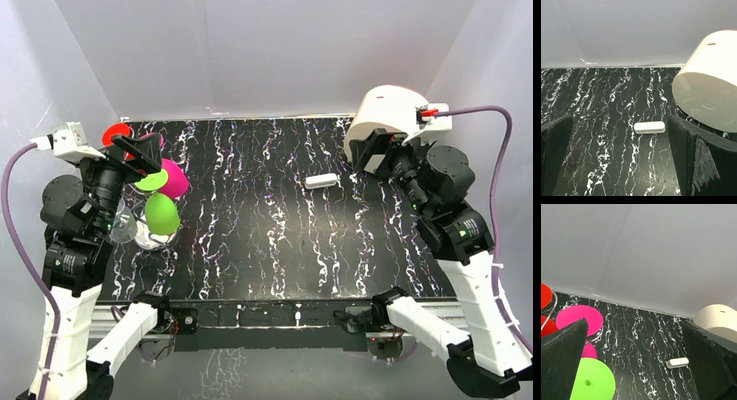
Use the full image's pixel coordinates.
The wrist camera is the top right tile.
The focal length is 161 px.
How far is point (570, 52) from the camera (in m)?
0.818
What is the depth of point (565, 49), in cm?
80.7
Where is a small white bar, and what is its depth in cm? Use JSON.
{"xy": [649, 127], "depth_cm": 53.9}
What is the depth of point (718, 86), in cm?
36.2
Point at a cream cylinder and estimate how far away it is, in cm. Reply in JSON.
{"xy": [717, 86], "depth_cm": 36.3}
